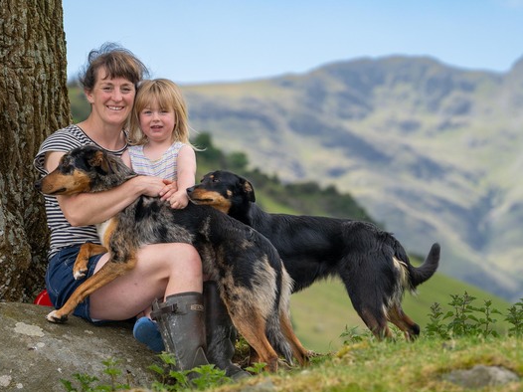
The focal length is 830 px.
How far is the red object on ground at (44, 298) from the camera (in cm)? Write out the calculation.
Endpoints: (33, 303), (52, 303)
True span ~ 17.4 cm
Apparent span = 52 - 33 = 19 px
Depth = focal length * true span / apparent span = 830 * 17.4 / 19 = 760.1 cm
